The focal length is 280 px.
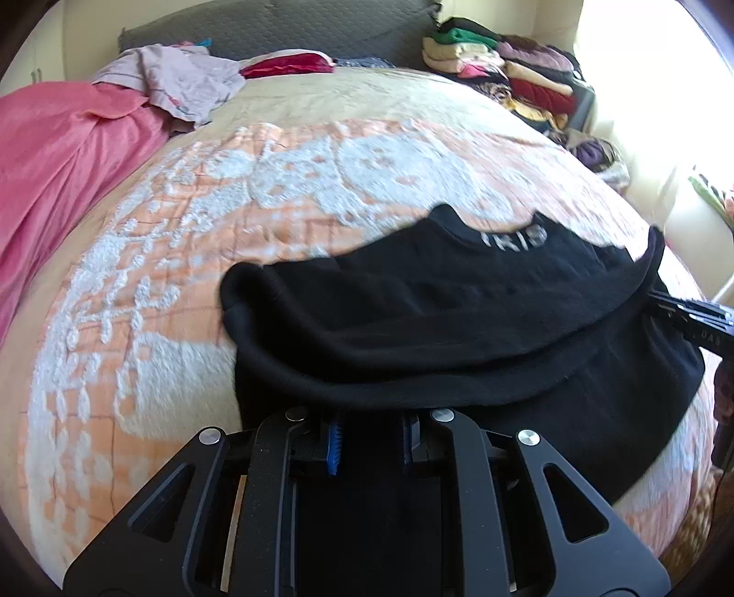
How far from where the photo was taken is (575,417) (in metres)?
0.121

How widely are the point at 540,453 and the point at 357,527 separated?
8.7cm

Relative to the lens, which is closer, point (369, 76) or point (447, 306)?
point (447, 306)

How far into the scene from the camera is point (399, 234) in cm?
21.1

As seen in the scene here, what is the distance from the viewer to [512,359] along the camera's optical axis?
5.31 inches

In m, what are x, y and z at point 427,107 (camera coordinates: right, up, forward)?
(0.160, 0.483, 0.613)

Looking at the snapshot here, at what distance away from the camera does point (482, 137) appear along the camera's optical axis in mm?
490

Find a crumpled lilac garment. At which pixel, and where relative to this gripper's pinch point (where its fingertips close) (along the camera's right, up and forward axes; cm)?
(184, 87), offset (-45.5, 54.5, 32.2)

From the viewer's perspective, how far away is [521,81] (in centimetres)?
108.6

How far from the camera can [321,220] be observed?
0.241m

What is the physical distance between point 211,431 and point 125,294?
0.192m

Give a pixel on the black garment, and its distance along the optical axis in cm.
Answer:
[459,322], 15.0 cm

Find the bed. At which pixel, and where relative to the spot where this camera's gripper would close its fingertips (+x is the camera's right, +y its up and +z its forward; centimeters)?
[285, 221], offset (-7.2, 9.8, 10.7)

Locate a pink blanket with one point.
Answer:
(60,152)

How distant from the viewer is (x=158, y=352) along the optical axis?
0.148 metres

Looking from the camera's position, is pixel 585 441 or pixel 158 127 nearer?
pixel 585 441

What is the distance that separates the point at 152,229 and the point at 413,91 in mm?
873

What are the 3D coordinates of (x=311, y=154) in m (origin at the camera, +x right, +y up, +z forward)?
(-0.073, 0.185, 0.341)

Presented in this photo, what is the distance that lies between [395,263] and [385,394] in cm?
12.4

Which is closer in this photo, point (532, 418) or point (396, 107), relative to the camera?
point (532, 418)

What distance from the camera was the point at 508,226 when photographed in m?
0.270
